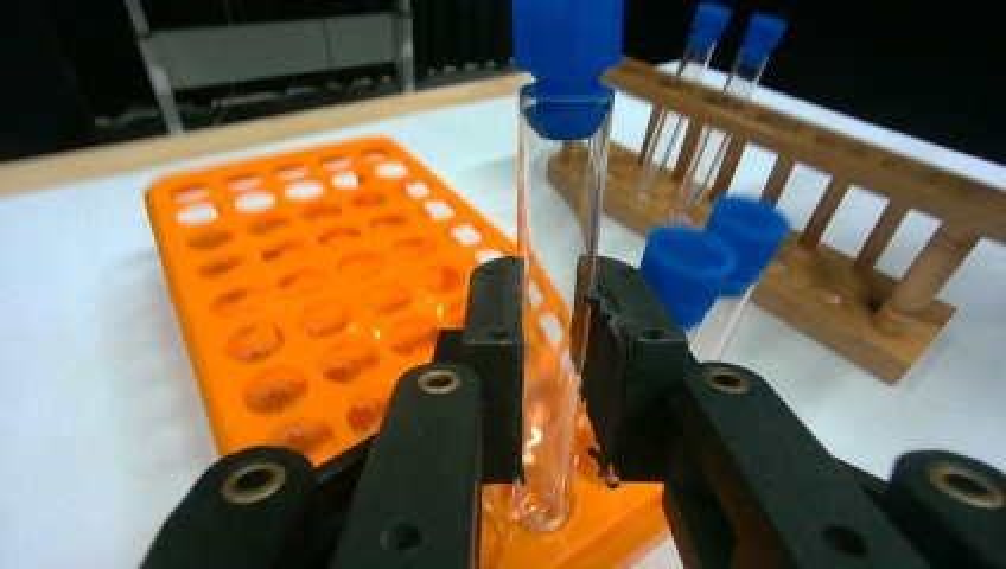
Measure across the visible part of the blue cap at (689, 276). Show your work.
True span ≈ 1.6 cm
Edge pixels: (643, 251), (718, 292)
Span in the image = √((718 - 643)² + (292 - 251)²) = 85 px
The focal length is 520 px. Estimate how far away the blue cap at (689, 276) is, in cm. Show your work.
Depth = focal length · true span / span in the image = 520 · 1.6 / 85 = 9.8 cm
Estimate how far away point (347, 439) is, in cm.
14.0
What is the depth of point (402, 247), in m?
0.213
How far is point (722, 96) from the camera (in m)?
0.272
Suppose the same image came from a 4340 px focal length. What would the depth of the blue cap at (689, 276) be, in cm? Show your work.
Depth = focal length · true span / span in the image = 4340 · 1.6 / 85 = 81.7 cm
